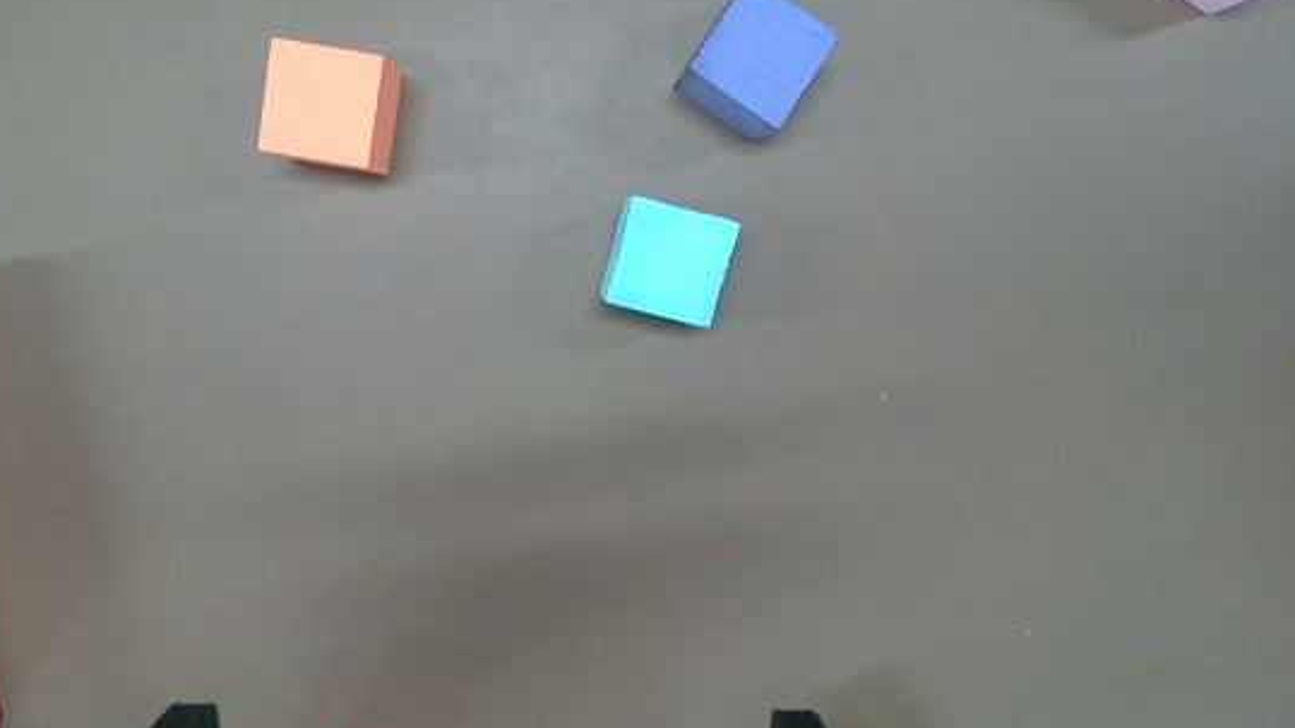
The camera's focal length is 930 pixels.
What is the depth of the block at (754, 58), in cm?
48.6
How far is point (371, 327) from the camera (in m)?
0.566
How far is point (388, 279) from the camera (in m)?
0.562
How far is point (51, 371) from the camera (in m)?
0.568
